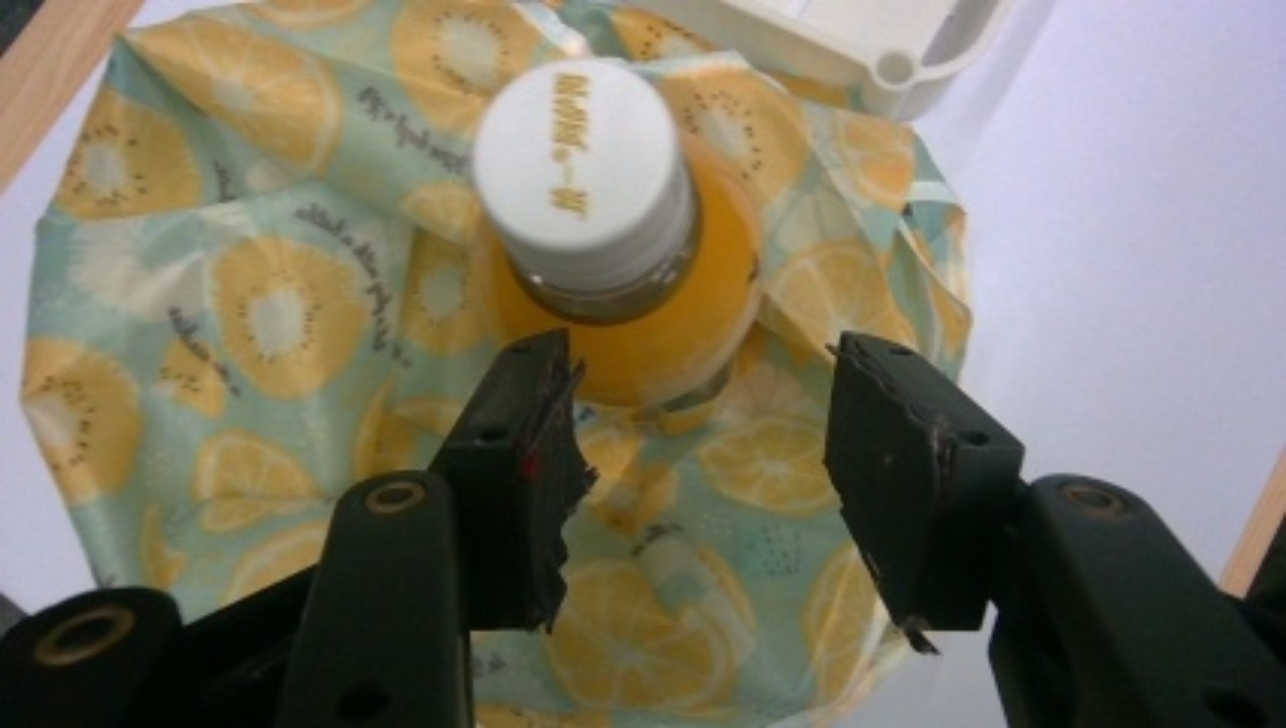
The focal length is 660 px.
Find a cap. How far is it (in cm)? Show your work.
Pixel: (583, 186)
Edges: (542, 69), (623, 284)
Apparent size = sqrt((623 - 542)**2 + (284 - 69)**2) = 230 px
Actual size ~ 3.3 cm
Depth = focal length * actual size / apparent size = 660 * 3.3 / 230 = 9.5 cm
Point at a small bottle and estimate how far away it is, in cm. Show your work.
Pixel: (617, 256)
Edges: (545, 328), (685, 137)
Apparent size = sqrt((685 - 545)**2 + (328 - 137)**2) = 237 px
Actual size ~ 3.6 cm
Depth = focal length * actual size / apparent size = 660 * 3.6 / 237 = 10.0 cm
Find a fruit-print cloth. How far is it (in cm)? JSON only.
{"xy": [262, 347], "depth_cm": 19.6}
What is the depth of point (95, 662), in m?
0.052
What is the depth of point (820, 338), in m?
0.188
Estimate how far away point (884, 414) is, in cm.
8.7
